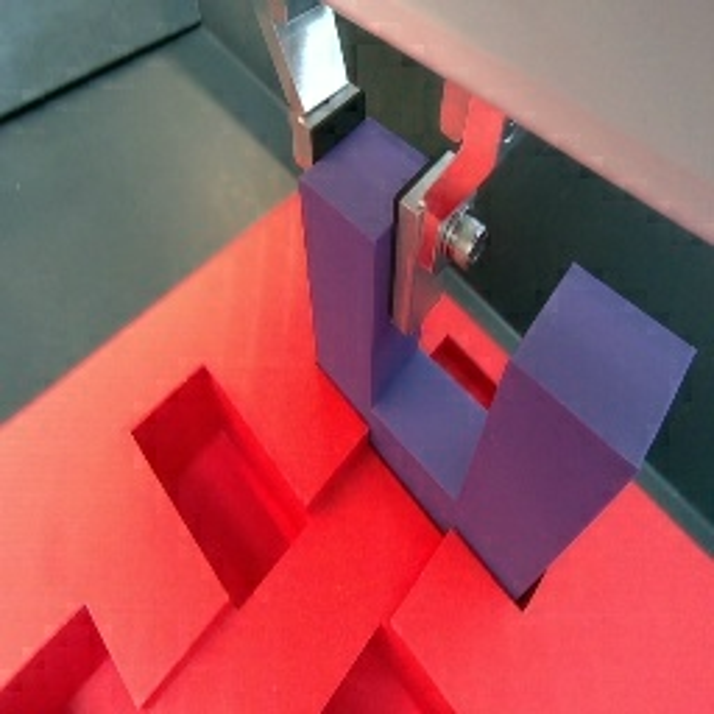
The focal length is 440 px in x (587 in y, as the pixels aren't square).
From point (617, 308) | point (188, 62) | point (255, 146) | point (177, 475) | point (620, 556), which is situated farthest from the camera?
point (188, 62)

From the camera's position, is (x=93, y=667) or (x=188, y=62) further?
(x=188, y=62)

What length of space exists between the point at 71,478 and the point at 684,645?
21.8 centimetres

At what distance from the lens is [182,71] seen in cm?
34.4

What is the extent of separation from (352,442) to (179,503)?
8.8cm

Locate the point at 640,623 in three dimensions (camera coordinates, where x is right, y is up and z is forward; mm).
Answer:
(101, -70, 150)

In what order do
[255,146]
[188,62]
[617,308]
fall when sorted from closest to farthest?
1. [617,308]
2. [255,146]
3. [188,62]

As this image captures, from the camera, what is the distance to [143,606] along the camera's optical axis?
0.140m

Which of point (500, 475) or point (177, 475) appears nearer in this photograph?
point (500, 475)

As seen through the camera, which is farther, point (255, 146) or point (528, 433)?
point (255, 146)

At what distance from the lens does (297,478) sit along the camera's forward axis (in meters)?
0.162

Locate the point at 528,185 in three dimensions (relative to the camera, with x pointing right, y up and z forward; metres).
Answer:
(0.098, 0.070, 0.235)

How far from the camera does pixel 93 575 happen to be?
0.142 metres

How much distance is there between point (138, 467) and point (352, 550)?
82 millimetres

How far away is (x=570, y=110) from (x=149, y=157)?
11.90 inches

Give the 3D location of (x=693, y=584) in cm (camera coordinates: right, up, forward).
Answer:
(12.5, -6.2, 15.7)

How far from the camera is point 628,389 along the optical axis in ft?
0.324

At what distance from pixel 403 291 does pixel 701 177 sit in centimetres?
8.3

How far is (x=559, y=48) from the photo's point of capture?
6.2cm

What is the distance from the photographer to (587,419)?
3.76 inches

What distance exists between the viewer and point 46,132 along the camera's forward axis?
0.993 ft

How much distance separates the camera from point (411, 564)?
160mm

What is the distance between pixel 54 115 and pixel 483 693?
37.4 centimetres
